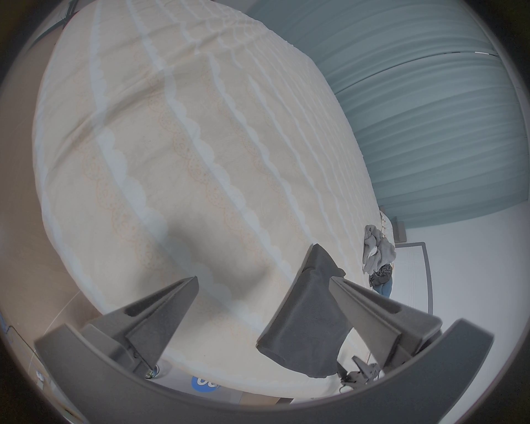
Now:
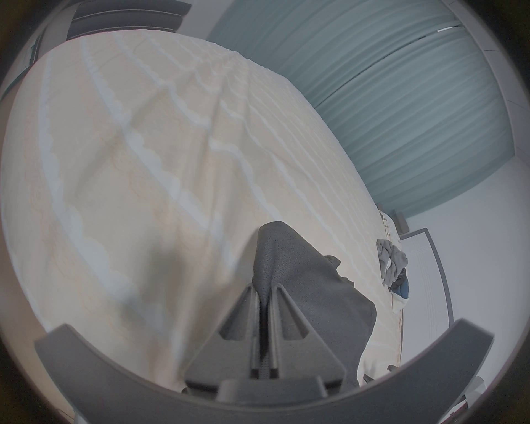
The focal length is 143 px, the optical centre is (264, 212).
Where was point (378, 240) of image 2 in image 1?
[368, 226]
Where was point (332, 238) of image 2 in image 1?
[297, 161]
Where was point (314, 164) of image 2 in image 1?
[300, 109]
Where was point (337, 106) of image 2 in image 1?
[356, 98]
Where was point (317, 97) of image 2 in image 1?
[338, 85]
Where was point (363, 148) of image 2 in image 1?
[375, 145]
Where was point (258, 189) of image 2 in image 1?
[220, 81]
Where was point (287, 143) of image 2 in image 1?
[272, 80]
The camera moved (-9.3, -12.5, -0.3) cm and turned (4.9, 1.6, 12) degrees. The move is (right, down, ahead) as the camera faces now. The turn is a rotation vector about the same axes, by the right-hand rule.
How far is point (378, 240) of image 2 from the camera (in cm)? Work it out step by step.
In image 1: (368, 226)
Lens distortion: too large to triangulate
Estimated depth ≈ 57.4 cm
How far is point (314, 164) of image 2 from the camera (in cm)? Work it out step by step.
In image 1: (300, 109)
Lens distortion: too large to triangulate
Estimated depth ≈ 33.0 cm
